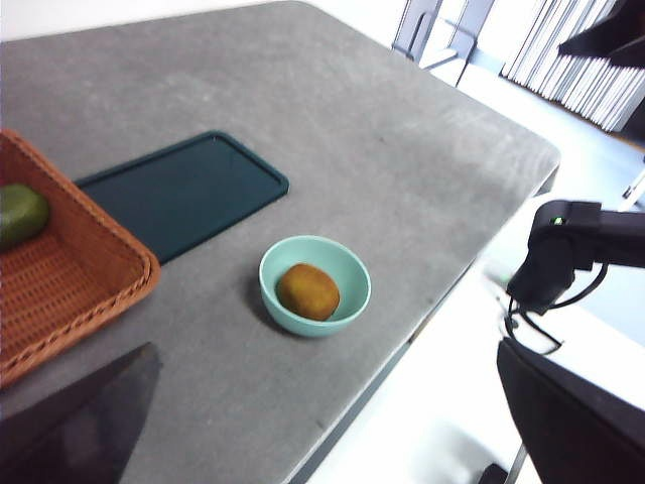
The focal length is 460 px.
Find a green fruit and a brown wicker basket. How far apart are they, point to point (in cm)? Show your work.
Green fruit: pixel (23, 207), depth: about 44.9 cm
Brown wicker basket: pixel (75, 276), depth: about 46.3 cm
Difference in the image plane: about 8.1 cm
Depth difference = 46.3 - 44.9 = 1.4 cm
Distance = sqrt(difference in the image plane^2 + depth difference^2) = sqrt(8.1^2 + 1.4^2) = 8.2 cm
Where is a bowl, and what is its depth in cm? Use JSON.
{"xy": [316, 251], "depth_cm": 53.1}
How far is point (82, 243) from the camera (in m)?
0.466
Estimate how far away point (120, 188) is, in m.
0.577
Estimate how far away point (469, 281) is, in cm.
62.1
